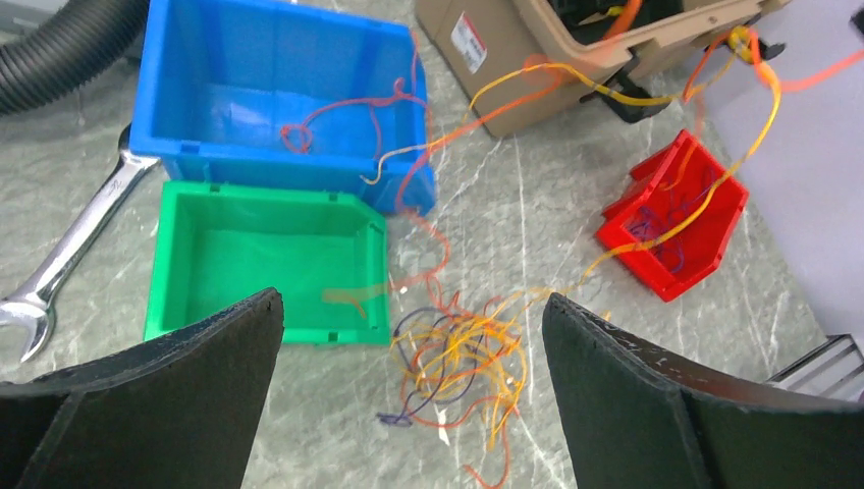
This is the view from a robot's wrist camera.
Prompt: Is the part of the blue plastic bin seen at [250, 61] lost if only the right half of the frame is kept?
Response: Yes

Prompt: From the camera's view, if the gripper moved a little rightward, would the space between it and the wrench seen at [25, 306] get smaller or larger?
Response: Larger

